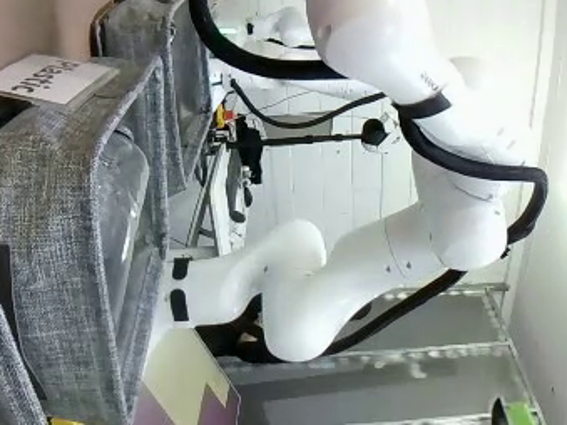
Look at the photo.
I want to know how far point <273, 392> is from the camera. 3.85 m.
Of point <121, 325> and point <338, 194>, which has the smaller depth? Point <121, 325>.
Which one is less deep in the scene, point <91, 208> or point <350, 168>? Point <91, 208>.
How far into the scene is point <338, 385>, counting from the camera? 3.79 m.
